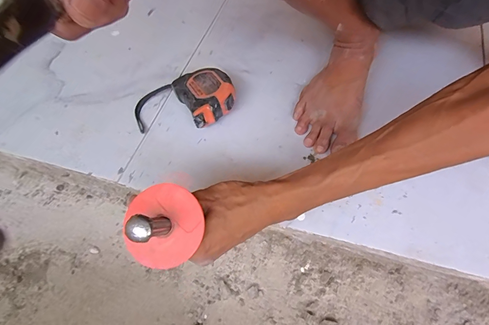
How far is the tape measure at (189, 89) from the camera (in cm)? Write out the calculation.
Opposite edges: (136, 119), (234, 87)
Real size ≈ 16.2 cm
Size in the image = √((234 − 136)² + (119 − 87)²) = 103 px
Focal length ≈ 320 px
Distance from the camera = focal length × real size / size in the image = 320 × 16.2 / 103 = 50.3 cm
